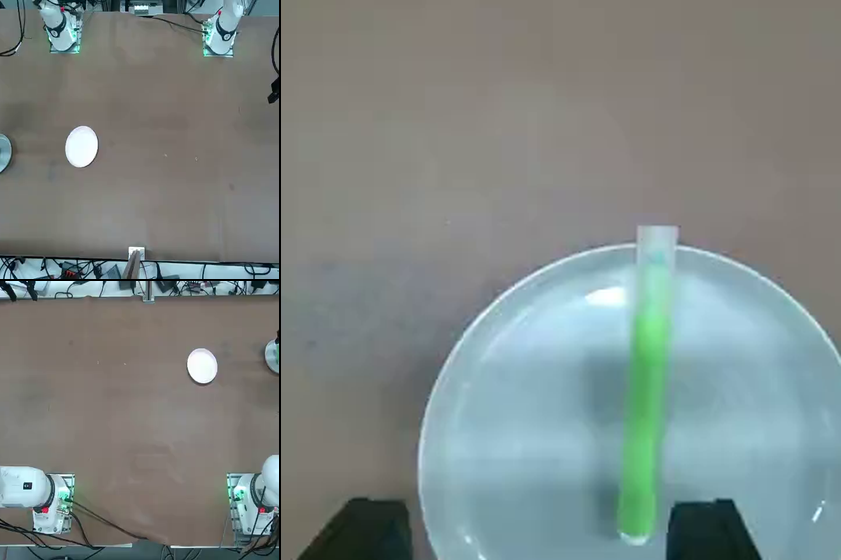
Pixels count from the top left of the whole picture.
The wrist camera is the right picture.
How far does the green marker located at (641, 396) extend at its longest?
roughly 13 centimeters
